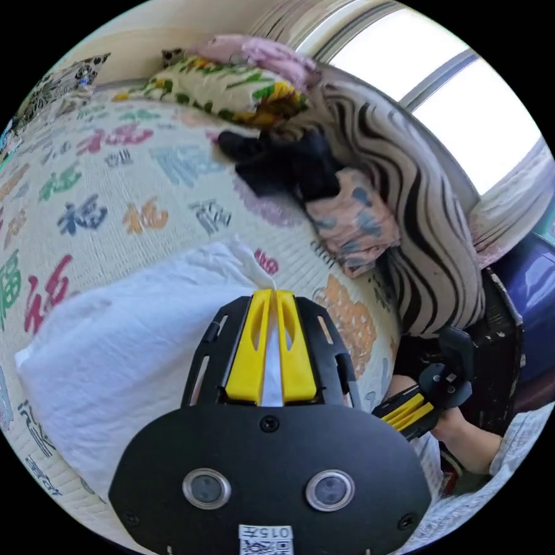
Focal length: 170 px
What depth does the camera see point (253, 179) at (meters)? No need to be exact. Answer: Point (253, 179) sits about 0.38 m away.
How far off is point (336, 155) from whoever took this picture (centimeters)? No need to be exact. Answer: It's about 56 cm away.
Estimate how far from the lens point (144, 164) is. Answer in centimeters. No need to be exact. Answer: 25 cm from the camera.
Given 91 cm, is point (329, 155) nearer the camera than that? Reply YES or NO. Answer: YES.
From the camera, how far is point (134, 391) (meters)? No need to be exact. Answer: The camera is 0.12 m from point (134, 391).
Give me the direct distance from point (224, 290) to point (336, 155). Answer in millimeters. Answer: I get 656 mm.
